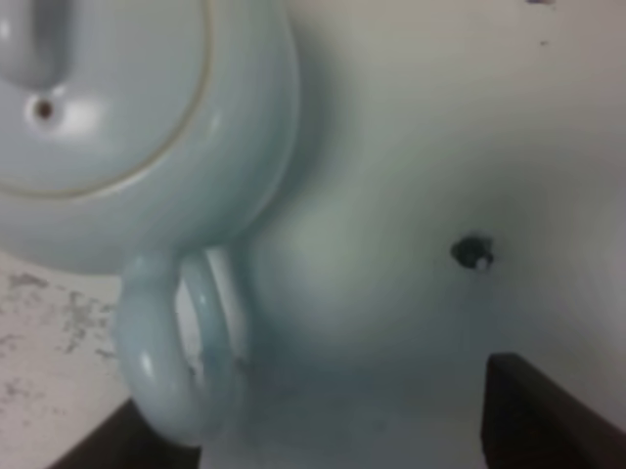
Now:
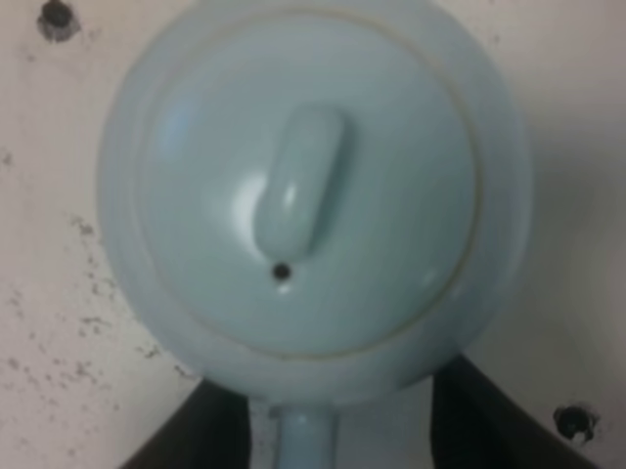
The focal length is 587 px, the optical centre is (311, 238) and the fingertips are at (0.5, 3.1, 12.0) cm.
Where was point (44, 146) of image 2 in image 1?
out of view
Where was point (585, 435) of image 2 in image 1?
[486, 259]
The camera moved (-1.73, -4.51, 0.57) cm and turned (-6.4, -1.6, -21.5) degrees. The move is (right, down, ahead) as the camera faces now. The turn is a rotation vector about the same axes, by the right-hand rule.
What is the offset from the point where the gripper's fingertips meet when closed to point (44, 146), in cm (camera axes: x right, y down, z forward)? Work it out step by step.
Match in image 1: out of view, so can't triangulate
Depth by eye ~ 15.5 cm
Right of the camera = (x - centre x) * depth / focal length = (44 - 311) * 15.5 / 587 = -7.1 cm
Down from the camera = (y - centre y) * depth / focal length = (146 - 238) * 15.5 / 587 = -2.4 cm
Offset = (right, down, depth) - fingertips = (-7.1, -2.4, 15.5) - (0.5, 3.1, 12.0) = (-7.6, -5.5, 3.5) cm
If I closed now, would that point be between the fingertips? no
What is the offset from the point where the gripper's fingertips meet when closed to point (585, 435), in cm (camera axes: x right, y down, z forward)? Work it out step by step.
Match in image 1: (486, 259)
Lens distortion: small
Without the rotation = (486, 259) rotated by (6.4, 1.6, 21.5) degrees = (495, 261)
Disparity in y = 261 - 435 = -174 px
Pixels from centre = 261 - 238 = 23 px
Depth = (focal length * move down - pixels from centre * move ahead) / disparity = (587 * (-4.51) - 23 * 0.57) / (-174) = (-2647.37 - 13.11) / (-174) = -2660.48 / (-174) = 15.3 cm
Right of the camera = (x - centre x) * depth / focal length = (585 - 311) * 15.3 / 587 = 7.1 cm
Down from the camera = (y - centre y) * depth / focal length = (435 - 238) * 15.3 / 587 = 5.1 cm
Offset = (right, down, depth) - fingertips = (7.1, 5.1, 15.3) - (0.5, 3.1, 12.0) = (6.6, 2.0, 3.3) cm
If I closed now, would that point be between the fingertips? no
